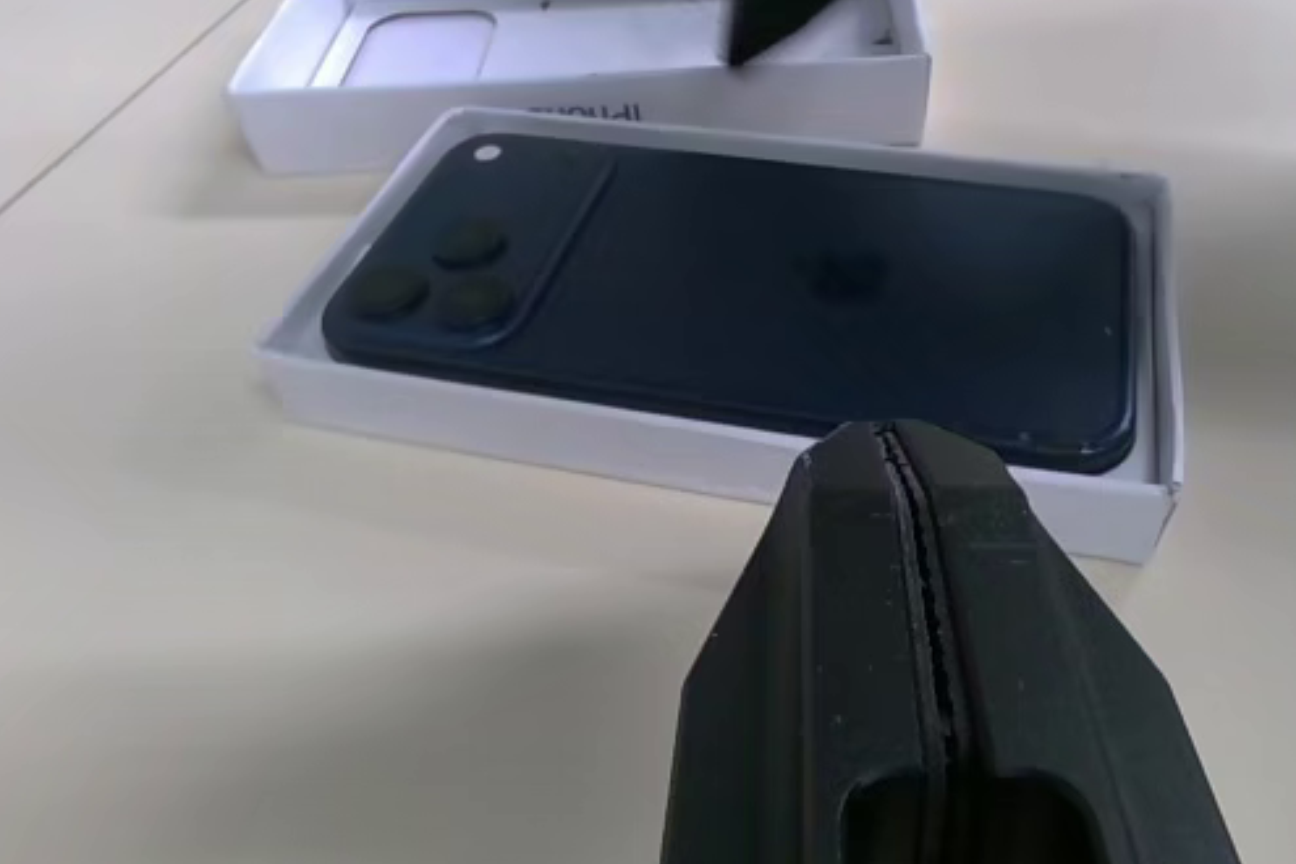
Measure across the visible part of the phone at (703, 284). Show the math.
Physical span ≈ 14.7 cm
Opposite edges: (375, 241), (1135, 341)
Span in pixels = √((1135 − 375)² + (341 − 241)²) = 767 px
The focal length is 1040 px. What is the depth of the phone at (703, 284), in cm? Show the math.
Depth = focal length × physical span / span in pixels = 1040 × 14.7 / 767 = 19.9 cm
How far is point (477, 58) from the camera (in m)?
0.309
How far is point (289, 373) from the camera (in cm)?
19.0
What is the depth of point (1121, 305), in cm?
19.1
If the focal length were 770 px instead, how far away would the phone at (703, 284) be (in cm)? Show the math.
Depth = focal length × physical span / span in pixels = 770 × 14.7 / 767 = 14.8 cm
